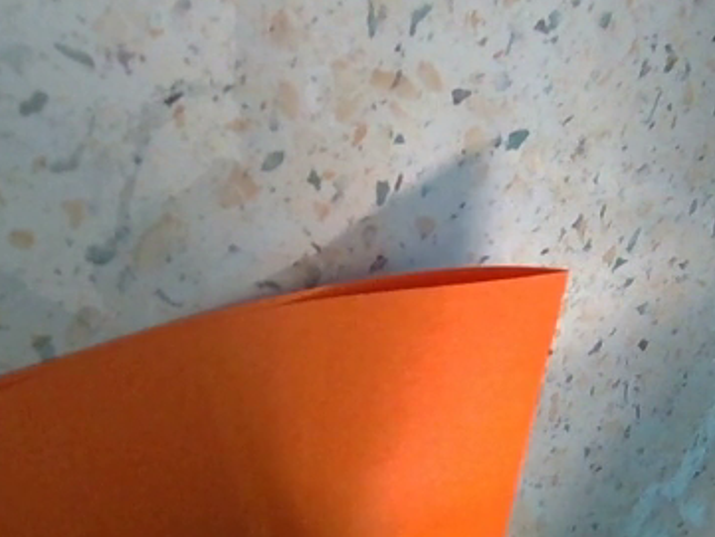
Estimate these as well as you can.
### how far away is the spot at pixel [313, 282] from the sheet located at [121, 482]
No need to be exact.
1 in.

### Say which is nearer to the lens: the sheet located at [121, 482] or the spot at pixel [557, 395].
The sheet located at [121, 482].

### Please estimate how far the spot at pixel [557, 395] lies from the spot at pixel [109, 80]. No need to be exact.
3 in.

### Compute the norm of the vector from the spot at pixel [385, 68] to the spot at pixel [204, 492]. No need to be exact.
2 in.

### What's the distance to the spot at pixel [385, 68] from the camera position? No need to be exact.
3 in.

### depth check: the spot at pixel [313, 282] vs the spot at pixel [74, 107], which is farther
The spot at pixel [313, 282].

